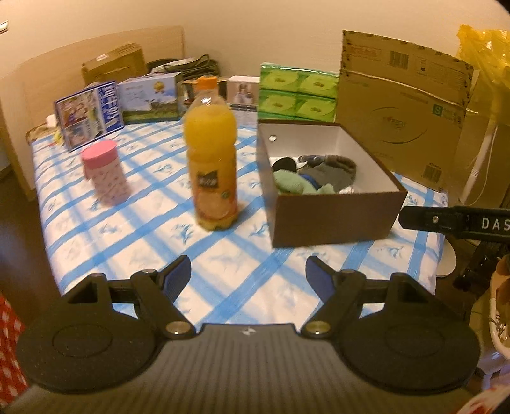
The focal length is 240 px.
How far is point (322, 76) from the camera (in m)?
0.654
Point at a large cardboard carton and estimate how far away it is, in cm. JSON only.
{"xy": [401, 101], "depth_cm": 51.5}
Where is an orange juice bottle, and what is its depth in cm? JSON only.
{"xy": [211, 153], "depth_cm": 36.0}
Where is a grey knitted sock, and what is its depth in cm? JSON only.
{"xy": [334, 168], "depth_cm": 50.7}
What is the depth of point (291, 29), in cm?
110.8
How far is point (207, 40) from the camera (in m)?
1.498
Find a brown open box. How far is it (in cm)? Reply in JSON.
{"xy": [331, 219], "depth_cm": 37.4}
